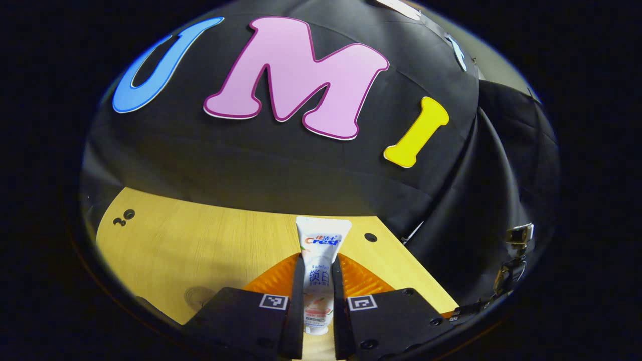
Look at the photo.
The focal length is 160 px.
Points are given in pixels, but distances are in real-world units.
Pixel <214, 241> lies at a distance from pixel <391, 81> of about 0.675 metres.
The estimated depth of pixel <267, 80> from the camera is 0.248 metres.
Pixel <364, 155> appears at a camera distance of 0.449 metres.
